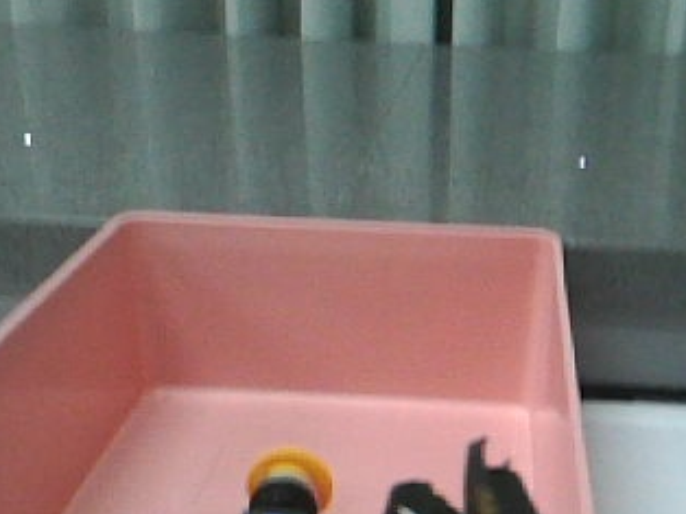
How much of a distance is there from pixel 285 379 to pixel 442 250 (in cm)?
11.8

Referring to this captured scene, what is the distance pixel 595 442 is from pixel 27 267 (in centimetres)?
33.0

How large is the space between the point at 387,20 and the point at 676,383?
682mm

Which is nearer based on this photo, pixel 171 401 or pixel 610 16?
pixel 171 401

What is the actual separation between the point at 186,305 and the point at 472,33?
66.8 cm

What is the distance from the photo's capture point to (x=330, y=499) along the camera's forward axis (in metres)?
0.479

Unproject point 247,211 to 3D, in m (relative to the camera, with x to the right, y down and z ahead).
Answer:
(-0.055, -0.027, 0.629)

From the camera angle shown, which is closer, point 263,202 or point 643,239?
point 643,239

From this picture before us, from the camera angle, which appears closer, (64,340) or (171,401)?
(64,340)

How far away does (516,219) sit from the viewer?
0.616m

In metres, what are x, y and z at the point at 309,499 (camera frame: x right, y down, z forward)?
(-0.014, 0.103, 0.461)

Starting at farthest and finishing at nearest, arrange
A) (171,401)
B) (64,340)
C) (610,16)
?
(610,16) > (171,401) > (64,340)

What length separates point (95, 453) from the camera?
0.546 meters

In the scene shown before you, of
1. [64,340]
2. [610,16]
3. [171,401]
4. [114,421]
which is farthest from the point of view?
[610,16]

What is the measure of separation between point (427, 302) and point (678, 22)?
26.76 inches

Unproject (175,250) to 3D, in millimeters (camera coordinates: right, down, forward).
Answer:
(-89, -3, 590)

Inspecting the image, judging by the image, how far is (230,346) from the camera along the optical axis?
60.7cm

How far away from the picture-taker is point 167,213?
62.3 cm

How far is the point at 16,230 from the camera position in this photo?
61.6cm

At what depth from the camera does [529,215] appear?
0.625 m

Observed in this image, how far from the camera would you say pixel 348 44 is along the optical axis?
1.145 m

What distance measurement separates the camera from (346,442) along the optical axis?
566 millimetres

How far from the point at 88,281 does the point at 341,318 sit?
135 mm
